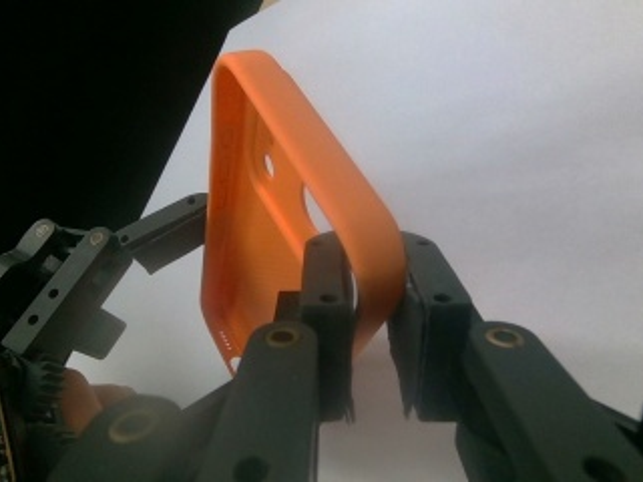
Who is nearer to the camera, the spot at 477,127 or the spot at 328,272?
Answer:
The spot at 328,272
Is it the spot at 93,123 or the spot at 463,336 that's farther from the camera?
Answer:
The spot at 93,123
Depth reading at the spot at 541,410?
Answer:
About 53 mm
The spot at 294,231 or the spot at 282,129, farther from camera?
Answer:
The spot at 294,231
